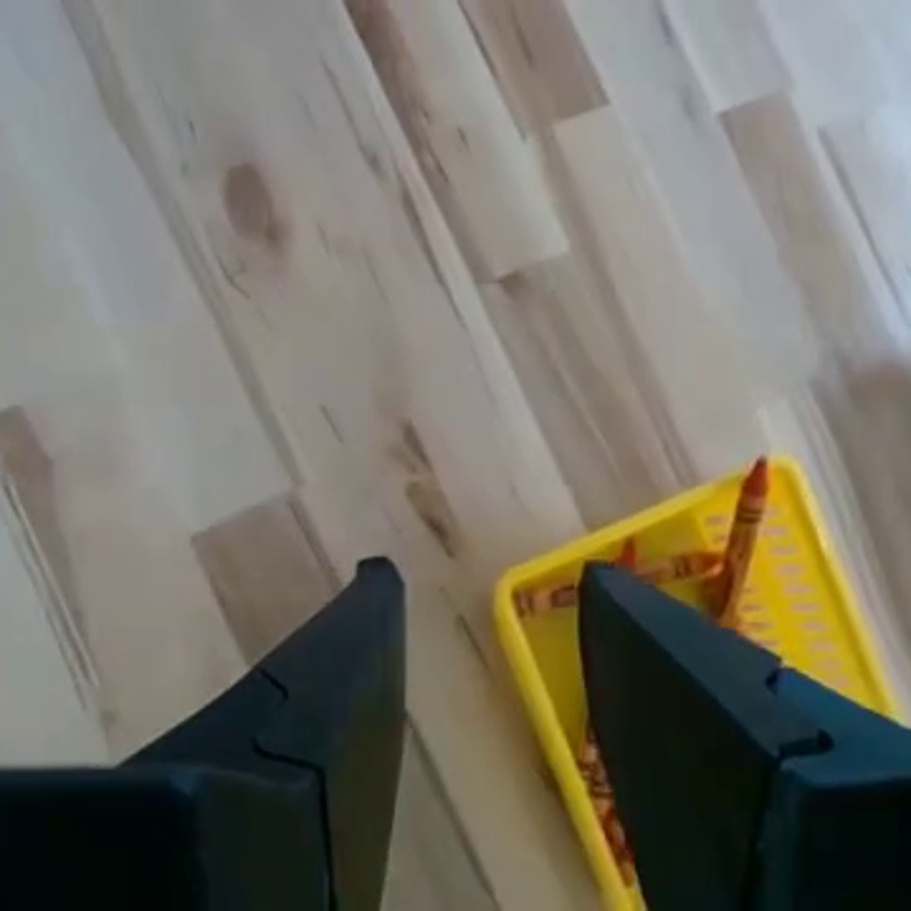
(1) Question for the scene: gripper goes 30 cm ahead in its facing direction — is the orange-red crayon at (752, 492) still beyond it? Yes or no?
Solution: no
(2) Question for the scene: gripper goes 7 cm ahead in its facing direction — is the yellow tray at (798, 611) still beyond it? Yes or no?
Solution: yes
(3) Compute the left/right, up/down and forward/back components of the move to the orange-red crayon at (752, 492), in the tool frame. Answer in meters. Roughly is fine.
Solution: 0.09 m to the right, then 0.05 m down, then 0.14 m forward
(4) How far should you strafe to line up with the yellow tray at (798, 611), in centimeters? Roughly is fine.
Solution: 12 cm to the right
